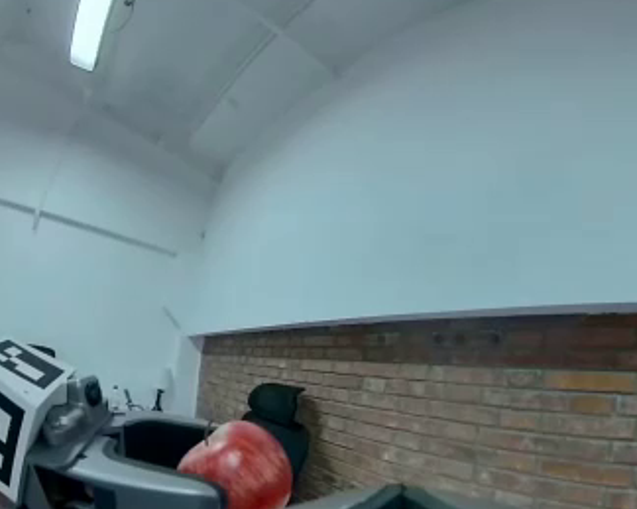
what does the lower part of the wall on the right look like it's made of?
brown and tan bricks
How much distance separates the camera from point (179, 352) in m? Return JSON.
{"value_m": 2.4}
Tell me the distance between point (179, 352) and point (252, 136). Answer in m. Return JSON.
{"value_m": 1.9}
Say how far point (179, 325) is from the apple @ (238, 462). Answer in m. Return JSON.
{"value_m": 2.7}
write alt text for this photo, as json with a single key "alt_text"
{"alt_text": "A red apple at the bottom of a tilted, wide-angle view of a room with pale walls, a strip of brickwork and a ceiling light."}
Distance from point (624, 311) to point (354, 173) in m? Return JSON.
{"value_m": 1.1}
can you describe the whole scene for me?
it's a tilted view looking up into a room with pale upper walls, a high ceiling with a bright light, and brickwork lower down on the right. along the bottom there's a red apple near some grey and black equipment, with what looks like a black chair back behind it. on the left edge there's a white block with black-and-white square markers on it.
